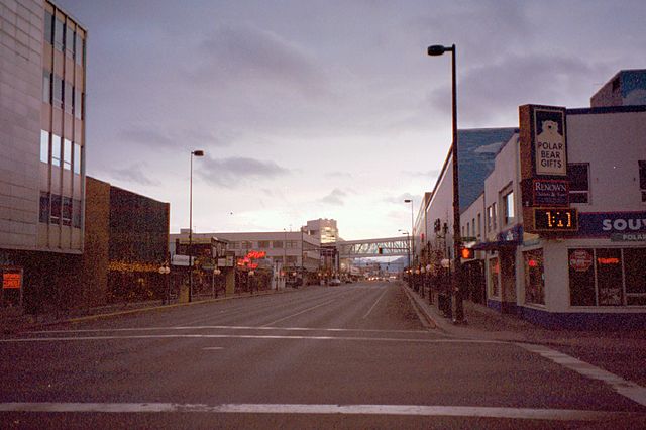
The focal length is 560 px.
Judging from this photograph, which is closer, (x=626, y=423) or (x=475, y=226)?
(x=626, y=423)

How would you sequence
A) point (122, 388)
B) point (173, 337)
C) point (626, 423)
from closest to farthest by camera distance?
point (626, 423) < point (122, 388) < point (173, 337)

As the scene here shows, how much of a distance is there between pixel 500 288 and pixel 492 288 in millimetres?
3847

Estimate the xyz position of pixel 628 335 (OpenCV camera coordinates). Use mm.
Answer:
(10601, 4188, 19312)

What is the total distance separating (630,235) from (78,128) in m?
31.6

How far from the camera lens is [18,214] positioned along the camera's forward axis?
29.8 m

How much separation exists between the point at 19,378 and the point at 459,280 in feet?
54.2

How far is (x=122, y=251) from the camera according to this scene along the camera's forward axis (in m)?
42.4

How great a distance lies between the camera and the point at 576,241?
846 inches

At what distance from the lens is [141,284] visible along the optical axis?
45875 millimetres

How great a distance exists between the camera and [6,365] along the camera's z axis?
1297cm

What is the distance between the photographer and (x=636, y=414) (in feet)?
27.5

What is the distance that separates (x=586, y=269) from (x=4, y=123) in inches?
1125

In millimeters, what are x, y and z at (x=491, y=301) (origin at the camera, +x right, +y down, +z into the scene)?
(10036, 5154, 33219)

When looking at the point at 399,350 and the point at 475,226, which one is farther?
the point at 475,226

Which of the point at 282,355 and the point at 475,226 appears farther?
the point at 475,226

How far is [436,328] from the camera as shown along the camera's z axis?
22.5m

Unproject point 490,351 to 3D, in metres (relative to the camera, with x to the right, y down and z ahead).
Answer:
(4.61, 3.78, 15.36)

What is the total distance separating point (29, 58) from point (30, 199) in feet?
25.6

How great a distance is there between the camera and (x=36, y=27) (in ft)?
103

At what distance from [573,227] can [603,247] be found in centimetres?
167

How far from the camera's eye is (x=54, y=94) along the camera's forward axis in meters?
33.2

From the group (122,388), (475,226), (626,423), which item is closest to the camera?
(626,423)
